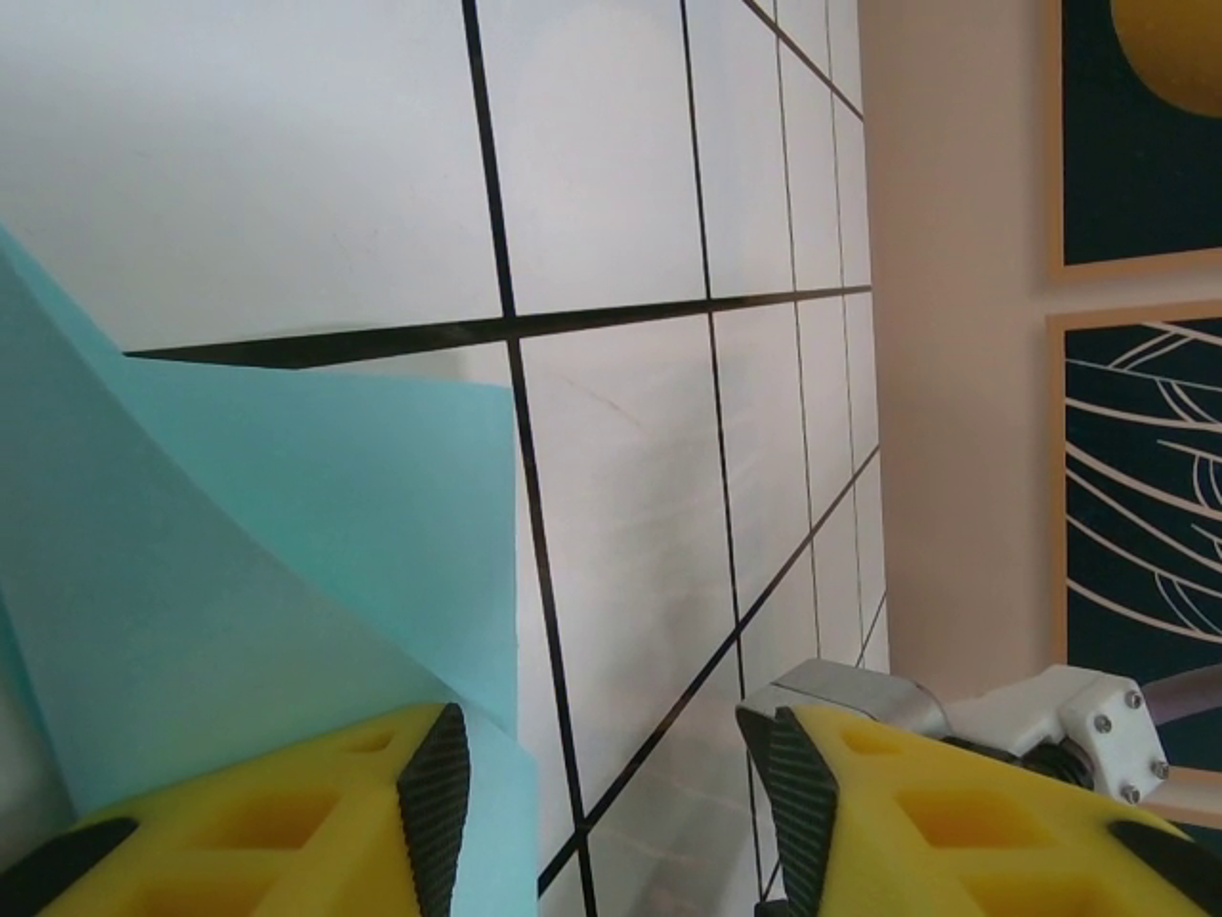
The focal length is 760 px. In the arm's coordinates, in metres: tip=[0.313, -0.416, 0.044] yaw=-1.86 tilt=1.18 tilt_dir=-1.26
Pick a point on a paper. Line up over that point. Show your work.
Paper: at (256, 558)
Going straight down, the gripper lands at: (410, 707)
Error right in the picture ~ -0.029 m
Error up in the picture ~ 0.023 m
Picture right, in the arm's axes = (cos(yaw), sin(yaw)) = (cos(-1.86), sin(-1.86)) = (-0.285, -0.958)
Picture up, in the arm's axes = (-sin(yaw), cos(yaw)) = (0.958, -0.285)
Move = error right * picture right + error up * picture up = -0.029 * (-0.285, -0.958) + 0.023 * (0.958, -0.285) = (0.030, 0.021) m
Target = tip + move = (0.313, -0.416) + (0.030, 0.021) = (0.343, -0.395) m
Length of the move = sqrt(0.030**2 + 0.021**2) = 0.037 m
Lined up before moving (within 0.02 m)? 0.037 >= 0.02, so no
